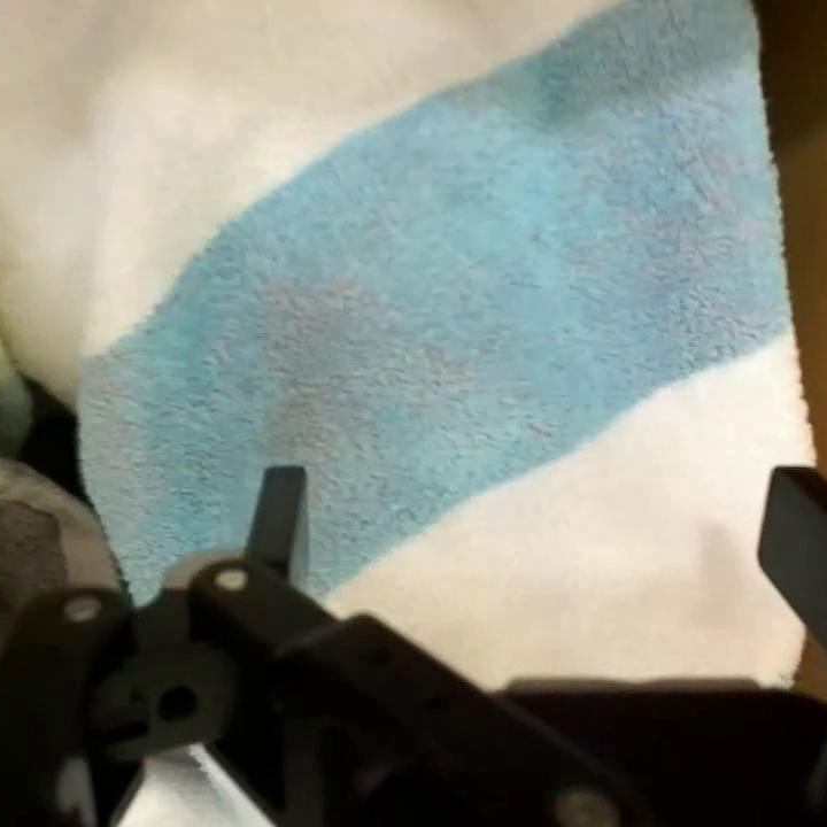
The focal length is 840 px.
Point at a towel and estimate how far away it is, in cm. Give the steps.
Location: (379, 227)
Edge pixels: (8, 343), (793, 343)
Apparent size = 793 - 8 = 785 px
Physical size ~ 21.0 cm
Distance = focal length * physical size / apparent size = 840 * 21.0 / 785 = 22.5 cm
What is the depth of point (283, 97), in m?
0.20
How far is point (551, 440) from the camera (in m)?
0.22
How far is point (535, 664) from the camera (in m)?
0.22
